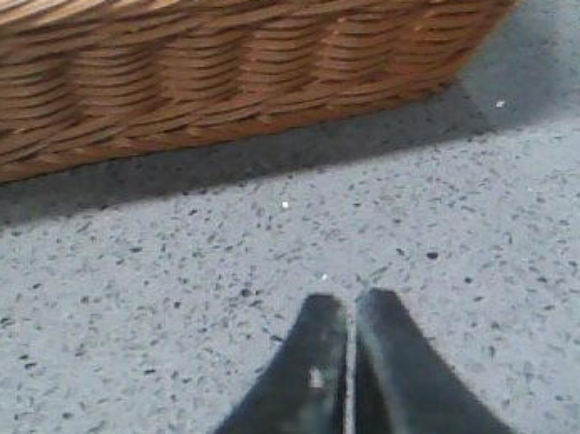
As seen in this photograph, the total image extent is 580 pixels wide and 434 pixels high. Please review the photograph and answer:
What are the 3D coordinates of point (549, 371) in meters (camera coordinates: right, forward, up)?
(0.052, 0.166, -0.031)

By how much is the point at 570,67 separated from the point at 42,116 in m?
0.160

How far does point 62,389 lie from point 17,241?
55mm

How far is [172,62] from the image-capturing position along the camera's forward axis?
206 mm

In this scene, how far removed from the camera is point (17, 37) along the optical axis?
0.185 m

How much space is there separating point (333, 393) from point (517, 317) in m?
0.103

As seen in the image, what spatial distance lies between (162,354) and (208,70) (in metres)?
0.073

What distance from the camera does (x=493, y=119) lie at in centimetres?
23.8

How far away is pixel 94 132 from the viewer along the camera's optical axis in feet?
0.740

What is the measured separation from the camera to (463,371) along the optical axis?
16.9 cm

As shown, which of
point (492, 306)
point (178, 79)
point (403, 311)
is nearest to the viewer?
point (403, 311)

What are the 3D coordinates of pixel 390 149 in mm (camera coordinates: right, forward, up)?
(29, 232, 19)

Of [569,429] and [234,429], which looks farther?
[569,429]

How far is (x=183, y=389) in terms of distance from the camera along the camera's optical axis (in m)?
0.175

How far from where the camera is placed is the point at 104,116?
22.0 centimetres

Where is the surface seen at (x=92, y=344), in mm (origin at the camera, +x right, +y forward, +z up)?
(-43, 188, -28)

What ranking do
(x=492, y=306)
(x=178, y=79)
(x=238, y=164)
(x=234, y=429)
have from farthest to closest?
(x=238, y=164)
(x=178, y=79)
(x=492, y=306)
(x=234, y=429)

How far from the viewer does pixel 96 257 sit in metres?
0.210

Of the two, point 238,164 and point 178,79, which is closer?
point 178,79

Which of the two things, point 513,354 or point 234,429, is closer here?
point 234,429

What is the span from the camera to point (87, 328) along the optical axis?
0.628 ft

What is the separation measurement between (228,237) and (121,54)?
5.2cm
